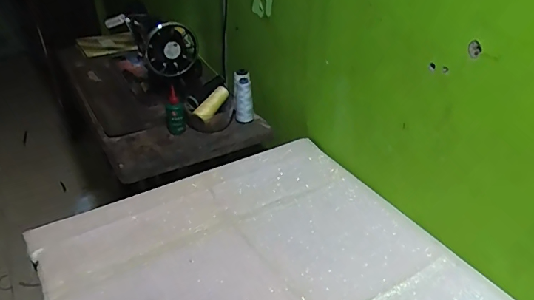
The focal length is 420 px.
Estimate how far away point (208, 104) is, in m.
1.039
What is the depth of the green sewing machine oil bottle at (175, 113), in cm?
103.2
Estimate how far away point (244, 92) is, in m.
1.062
